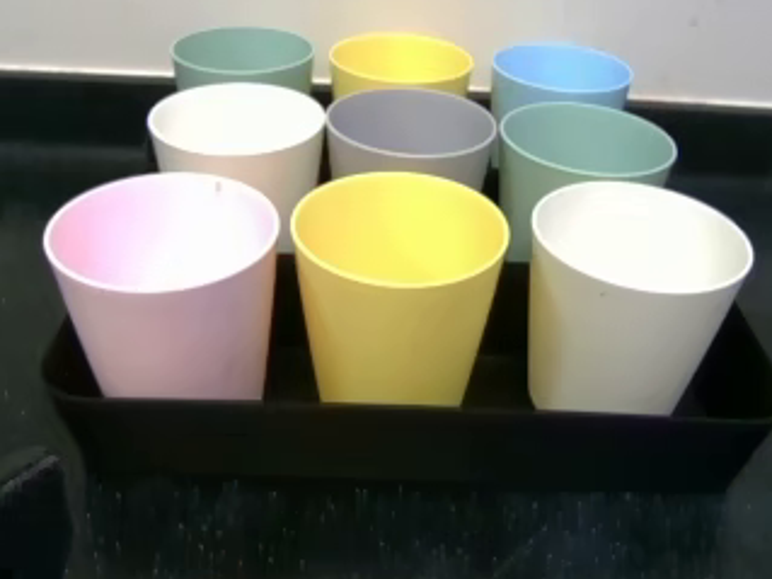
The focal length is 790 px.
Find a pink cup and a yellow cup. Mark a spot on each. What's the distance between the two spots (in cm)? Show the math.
Pink cup: at (160, 243), depth ~ 29.5 cm
Yellow cup: at (398, 231), depth ~ 31.9 cm
Difference in the image plane ~ 9.0 cm
Depth difference = 31.9 - 29.5 = 2.4 cm
Total distance = sqrt(difference in the image plane**2 + depth difference**2) = sqrt(9.0**2 + 2.4**2) = 9.3 cm
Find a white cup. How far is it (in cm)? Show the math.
Position in the image: (644, 258)
Edges: (634, 413), (644, 186)
Span in the image = sqrt((644 - 634)**2 + (413 - 186)**2) = 227 px
Physical span ~ 9.2 cm
Depth = focal length * physical span / span in the image = 790 * 9.2 / 227 = 32.0 cm
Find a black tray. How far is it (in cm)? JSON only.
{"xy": [499, 442], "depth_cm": 28.1}
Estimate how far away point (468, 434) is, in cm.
27.8
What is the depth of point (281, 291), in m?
0.348
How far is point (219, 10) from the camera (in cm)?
51.6
